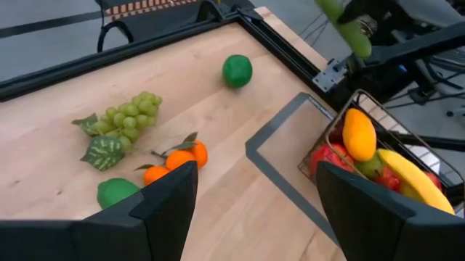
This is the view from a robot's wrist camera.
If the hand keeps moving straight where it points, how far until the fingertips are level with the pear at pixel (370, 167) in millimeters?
293

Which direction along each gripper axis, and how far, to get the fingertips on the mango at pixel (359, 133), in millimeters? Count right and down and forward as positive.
[+224, +97, +318]

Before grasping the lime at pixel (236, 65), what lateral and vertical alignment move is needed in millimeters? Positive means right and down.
[-7, -19]

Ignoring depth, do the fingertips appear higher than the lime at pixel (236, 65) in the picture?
no

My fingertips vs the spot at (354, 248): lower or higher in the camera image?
higher

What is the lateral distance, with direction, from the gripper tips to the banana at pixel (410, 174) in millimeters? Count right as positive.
+296

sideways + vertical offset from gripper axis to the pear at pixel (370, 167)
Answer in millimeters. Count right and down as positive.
[+244, +156]

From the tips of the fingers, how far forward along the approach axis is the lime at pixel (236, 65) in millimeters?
417

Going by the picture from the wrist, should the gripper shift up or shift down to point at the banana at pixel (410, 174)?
down

